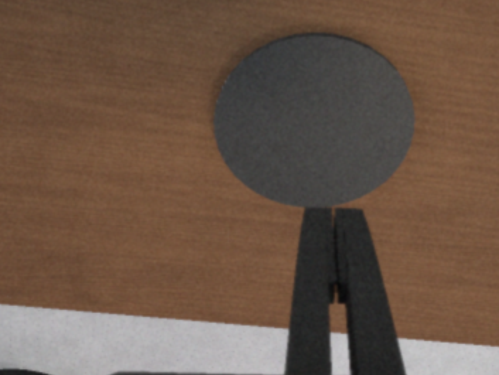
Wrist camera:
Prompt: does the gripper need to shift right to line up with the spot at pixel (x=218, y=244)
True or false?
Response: False.

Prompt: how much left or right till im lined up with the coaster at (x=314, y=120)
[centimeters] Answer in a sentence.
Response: In the left-right direction, the coaster at (x=314, y=120) is displaced from the claw by 0.6 cm to the left.

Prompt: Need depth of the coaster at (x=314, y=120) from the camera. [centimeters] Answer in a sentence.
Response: The coaster at (x=314, y=120) sits 19.9 cm from the camera.

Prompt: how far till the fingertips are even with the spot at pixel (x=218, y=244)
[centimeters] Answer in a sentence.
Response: The forward offset of the spot at pixel (x=218, y=244) from the gripper's fingertips along the gripper's axis is 6.6 cm.

